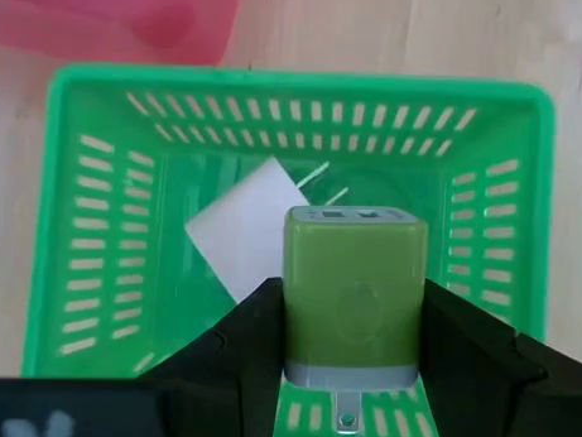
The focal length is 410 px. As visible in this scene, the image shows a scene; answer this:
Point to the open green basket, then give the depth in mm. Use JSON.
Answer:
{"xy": [97, 221], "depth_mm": 145}

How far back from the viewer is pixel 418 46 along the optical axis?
0.178 m

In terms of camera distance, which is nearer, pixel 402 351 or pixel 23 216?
pixel 402 351

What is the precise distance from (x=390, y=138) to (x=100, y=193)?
4.16 inches

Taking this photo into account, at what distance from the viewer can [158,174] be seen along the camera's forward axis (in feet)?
0.582

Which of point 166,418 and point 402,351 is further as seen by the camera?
point 402,351

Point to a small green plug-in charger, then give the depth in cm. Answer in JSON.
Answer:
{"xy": [354, 294], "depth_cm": 8.6}

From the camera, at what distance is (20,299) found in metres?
0.182

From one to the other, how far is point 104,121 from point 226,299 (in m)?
0.085

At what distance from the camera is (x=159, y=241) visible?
0.587 feet

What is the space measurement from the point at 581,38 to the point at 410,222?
0.504 feet

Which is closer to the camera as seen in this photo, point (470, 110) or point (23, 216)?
point (470, 110)

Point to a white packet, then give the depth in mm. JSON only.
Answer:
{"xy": [250, 227], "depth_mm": 145}

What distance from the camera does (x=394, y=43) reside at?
17.9 centimetres

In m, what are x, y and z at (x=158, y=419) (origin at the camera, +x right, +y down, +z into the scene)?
(-0.012, 0.018, 0.036)

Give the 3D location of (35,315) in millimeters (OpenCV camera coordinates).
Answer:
(-77, 29, 123)

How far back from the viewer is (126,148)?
0.156m

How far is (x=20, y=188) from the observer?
0.188 meters

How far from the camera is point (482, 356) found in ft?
0.210

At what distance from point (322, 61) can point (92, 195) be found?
11.0 centimetres
